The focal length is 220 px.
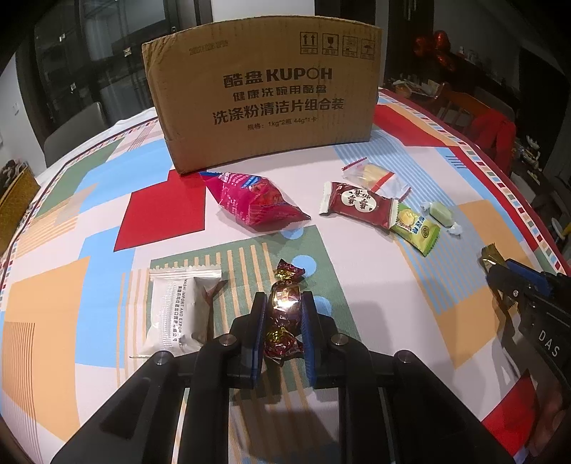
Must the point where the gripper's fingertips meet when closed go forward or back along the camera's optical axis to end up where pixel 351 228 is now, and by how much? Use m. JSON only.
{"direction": "forward", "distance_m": 0.032}

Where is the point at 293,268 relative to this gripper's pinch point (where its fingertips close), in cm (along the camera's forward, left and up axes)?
(0.1, -0.7, 1.9)

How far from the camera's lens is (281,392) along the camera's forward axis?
98 mm

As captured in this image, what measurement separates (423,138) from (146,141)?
472 mm

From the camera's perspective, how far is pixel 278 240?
15.9 cm

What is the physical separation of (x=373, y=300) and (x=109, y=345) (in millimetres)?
189

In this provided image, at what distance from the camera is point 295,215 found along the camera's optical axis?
0.165 meters

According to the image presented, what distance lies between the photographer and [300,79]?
0.164 meters

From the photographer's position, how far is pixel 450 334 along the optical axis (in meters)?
0.106

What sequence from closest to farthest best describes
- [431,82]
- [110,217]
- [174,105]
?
[174,105], [110,217], [431,82]

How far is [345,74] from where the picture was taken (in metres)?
0.165

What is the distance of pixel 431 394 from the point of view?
43mm

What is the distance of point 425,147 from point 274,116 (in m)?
0.222

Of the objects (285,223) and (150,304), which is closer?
(150,304)

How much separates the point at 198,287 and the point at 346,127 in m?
0.222

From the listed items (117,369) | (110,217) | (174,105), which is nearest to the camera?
(117,369)

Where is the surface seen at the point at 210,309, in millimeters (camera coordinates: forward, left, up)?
(129, 45, -42)

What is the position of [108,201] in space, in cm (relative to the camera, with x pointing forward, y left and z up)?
(20.9, 22.1, 5.3)

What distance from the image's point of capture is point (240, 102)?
17.0cm

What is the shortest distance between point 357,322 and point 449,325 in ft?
0.228

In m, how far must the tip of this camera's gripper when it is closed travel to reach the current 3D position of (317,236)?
0.056

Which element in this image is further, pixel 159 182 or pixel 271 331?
pixel 159 182

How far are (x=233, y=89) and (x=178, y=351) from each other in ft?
0.668

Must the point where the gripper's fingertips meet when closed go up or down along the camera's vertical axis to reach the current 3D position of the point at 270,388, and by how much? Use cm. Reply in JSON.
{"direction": "down", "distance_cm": 4.4}

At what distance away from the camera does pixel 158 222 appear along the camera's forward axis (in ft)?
0.583

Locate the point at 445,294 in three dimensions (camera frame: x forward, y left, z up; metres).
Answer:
(0.123, -0.117, -0.037)
